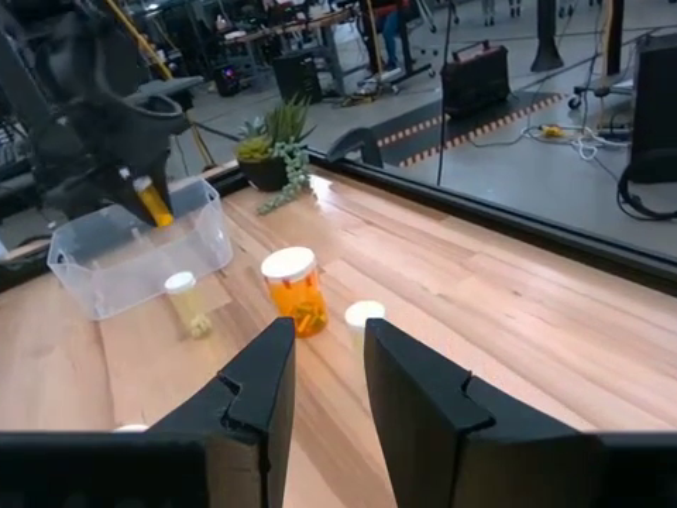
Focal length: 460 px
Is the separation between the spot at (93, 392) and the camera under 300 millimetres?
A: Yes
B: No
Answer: B
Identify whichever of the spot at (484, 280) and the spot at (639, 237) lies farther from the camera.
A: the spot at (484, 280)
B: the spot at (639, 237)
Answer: B
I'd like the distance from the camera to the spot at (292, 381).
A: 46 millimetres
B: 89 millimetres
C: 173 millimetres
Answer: B
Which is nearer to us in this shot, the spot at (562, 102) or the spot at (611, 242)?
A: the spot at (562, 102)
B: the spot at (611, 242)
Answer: B
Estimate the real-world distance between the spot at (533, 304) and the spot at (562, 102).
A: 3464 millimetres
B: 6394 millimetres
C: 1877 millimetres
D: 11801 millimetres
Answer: A
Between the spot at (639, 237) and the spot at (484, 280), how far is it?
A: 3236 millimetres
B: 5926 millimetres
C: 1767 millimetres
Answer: C
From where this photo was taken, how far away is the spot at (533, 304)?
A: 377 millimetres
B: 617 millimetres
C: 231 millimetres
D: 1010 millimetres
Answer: A
